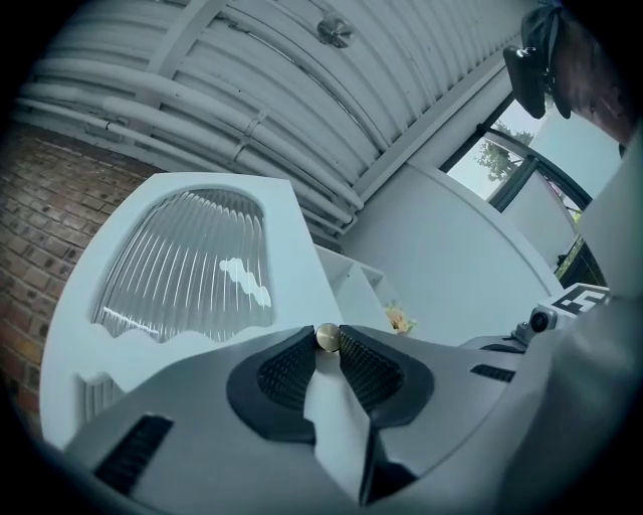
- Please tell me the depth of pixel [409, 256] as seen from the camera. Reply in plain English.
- The depth of pixel [409, 256] is 40.9 inches.
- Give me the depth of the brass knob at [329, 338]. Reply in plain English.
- The brass knob at [329, 338] is at a depth of 4.0 inches.
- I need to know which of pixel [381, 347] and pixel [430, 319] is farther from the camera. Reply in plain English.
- Of pixel [381, 347] and pixel [430, 319], the one farther from the camera is pixel [430, 319].
